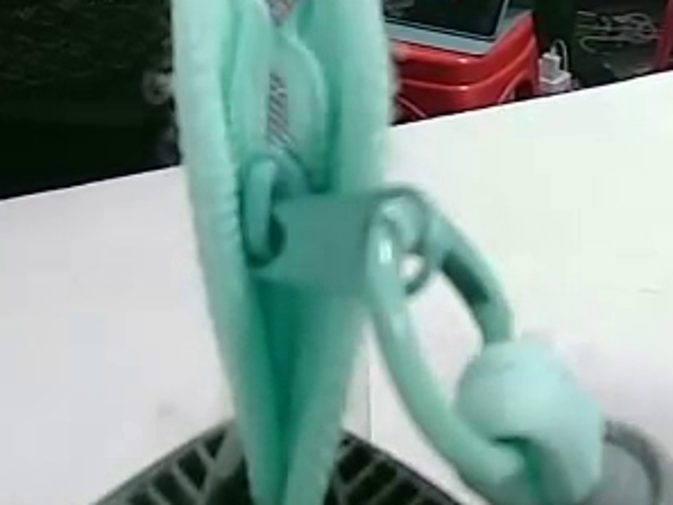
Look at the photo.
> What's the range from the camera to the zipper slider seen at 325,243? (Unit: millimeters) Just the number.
94
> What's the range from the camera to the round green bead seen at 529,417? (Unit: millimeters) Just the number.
88
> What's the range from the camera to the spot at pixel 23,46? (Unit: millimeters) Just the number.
832
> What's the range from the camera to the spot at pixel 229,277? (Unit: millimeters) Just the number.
105
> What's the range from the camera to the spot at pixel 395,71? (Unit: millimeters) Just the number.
1362
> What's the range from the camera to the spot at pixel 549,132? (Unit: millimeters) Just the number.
526
